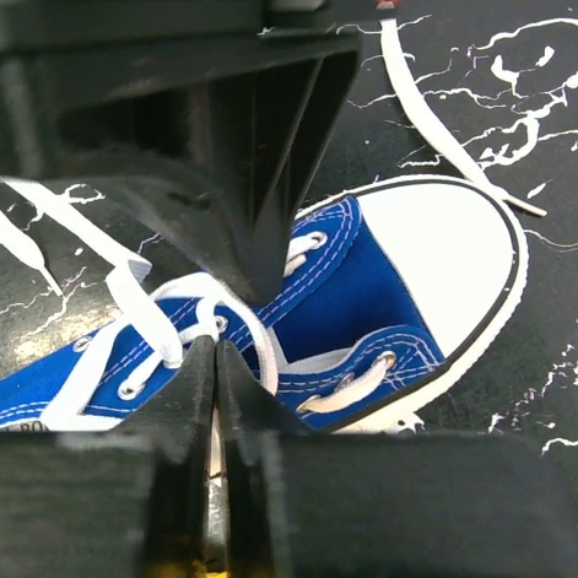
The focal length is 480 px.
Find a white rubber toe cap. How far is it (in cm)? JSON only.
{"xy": [446, 237], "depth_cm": 17.4}
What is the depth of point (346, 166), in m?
0.229
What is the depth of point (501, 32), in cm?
23.2
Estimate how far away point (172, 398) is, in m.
0.096
